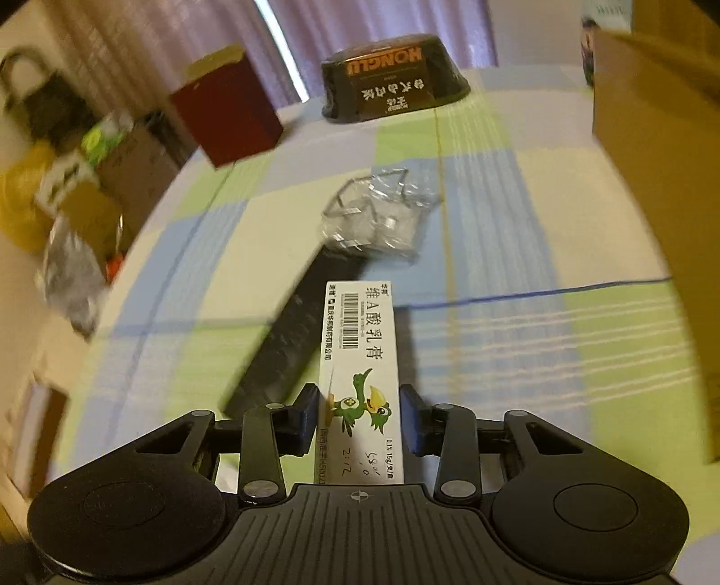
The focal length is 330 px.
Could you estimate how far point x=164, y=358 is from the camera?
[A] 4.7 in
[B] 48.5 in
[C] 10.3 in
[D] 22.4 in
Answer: C
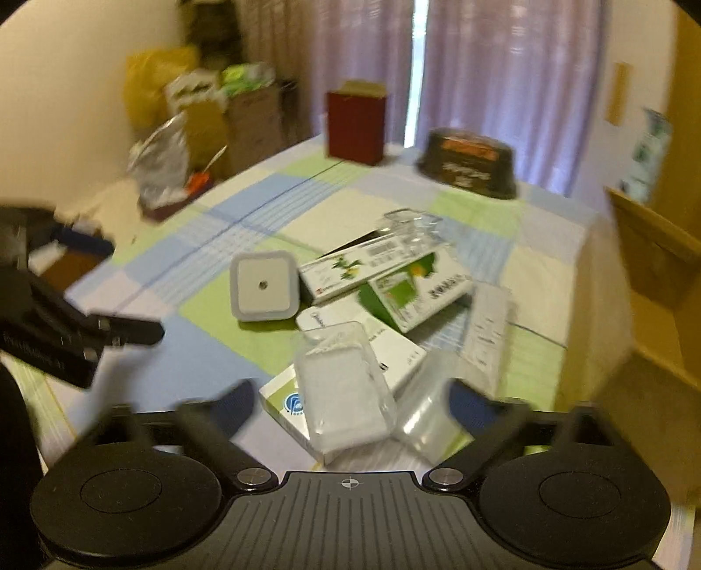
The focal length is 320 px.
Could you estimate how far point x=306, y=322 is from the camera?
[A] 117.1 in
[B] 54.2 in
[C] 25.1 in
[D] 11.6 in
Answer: D
